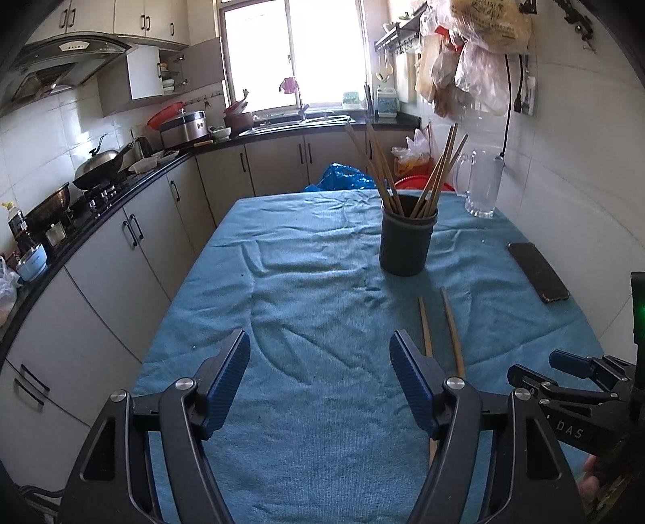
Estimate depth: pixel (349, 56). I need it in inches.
56.0
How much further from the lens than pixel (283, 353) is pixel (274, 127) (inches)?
47.3
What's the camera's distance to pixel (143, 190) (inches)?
36.0
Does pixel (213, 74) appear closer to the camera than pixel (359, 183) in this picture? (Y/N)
N
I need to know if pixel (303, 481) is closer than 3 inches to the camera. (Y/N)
N
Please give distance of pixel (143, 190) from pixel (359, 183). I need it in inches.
38.7
